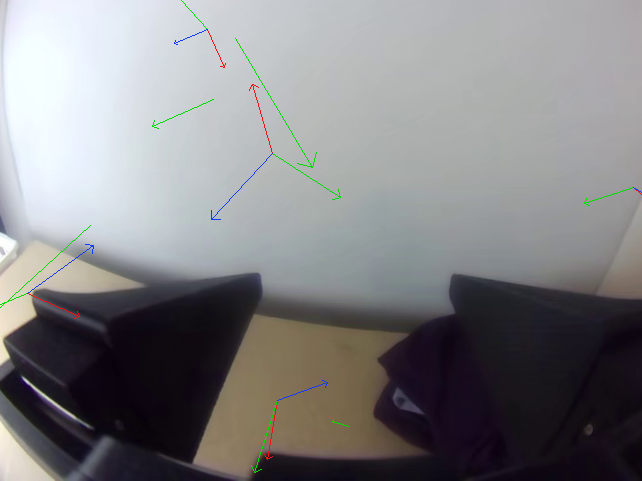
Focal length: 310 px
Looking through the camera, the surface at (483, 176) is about 0.436m away.
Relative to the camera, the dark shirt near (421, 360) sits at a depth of 0.320m.
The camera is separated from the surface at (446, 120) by 0.401m.
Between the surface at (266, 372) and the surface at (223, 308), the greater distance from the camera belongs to the surface at (266, 372).
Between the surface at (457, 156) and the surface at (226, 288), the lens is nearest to the surface at (226, 288).
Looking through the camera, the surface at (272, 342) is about 0.472m away.
